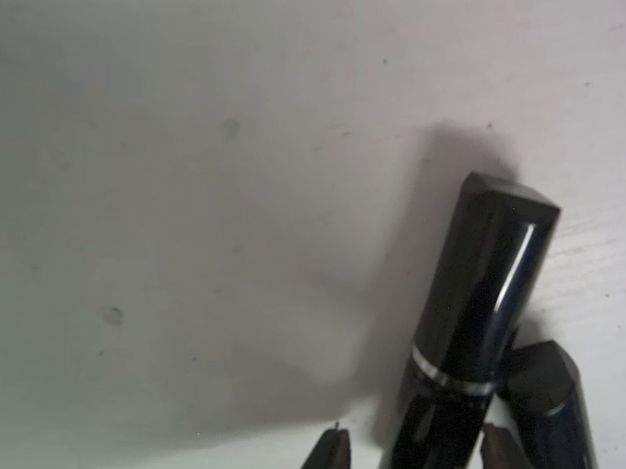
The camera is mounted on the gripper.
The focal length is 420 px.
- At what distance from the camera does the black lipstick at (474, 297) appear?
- 7.3 cm
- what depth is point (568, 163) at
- 8.0 cm
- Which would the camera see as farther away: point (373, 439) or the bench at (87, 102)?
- Point (373, 439)
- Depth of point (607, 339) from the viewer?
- 9.5 cm
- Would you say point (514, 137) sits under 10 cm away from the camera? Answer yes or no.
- Yes
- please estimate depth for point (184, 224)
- 9.4 cm
